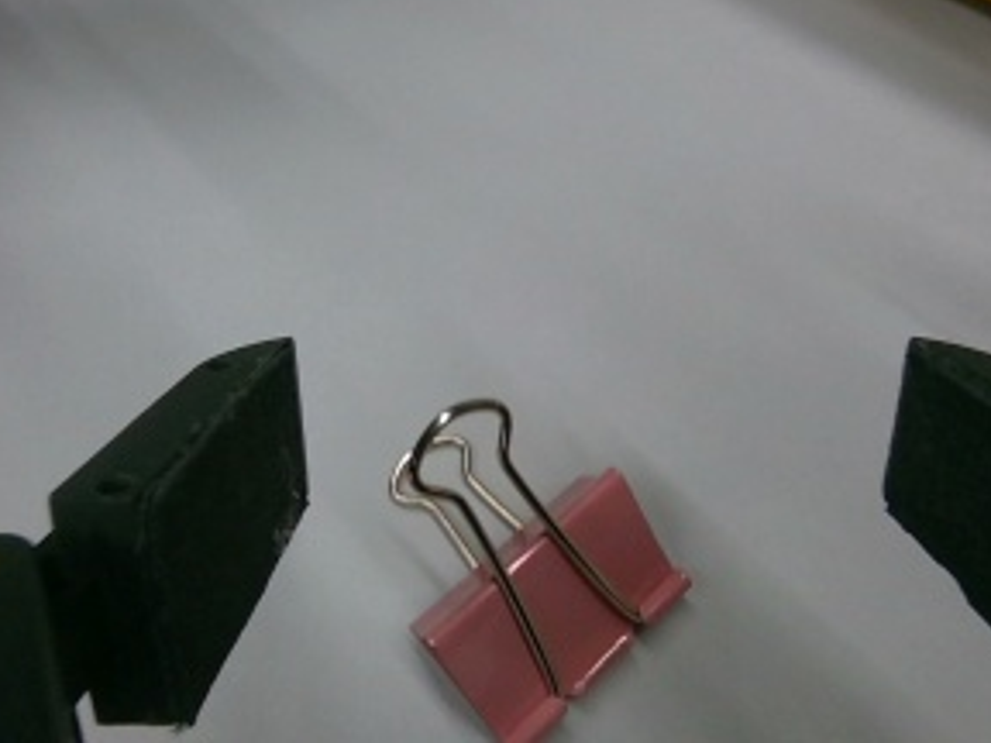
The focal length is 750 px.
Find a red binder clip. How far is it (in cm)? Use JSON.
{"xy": [538, 620], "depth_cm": 12.1}
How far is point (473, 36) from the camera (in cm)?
23.1
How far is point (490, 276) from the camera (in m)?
0.178
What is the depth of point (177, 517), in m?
0.065
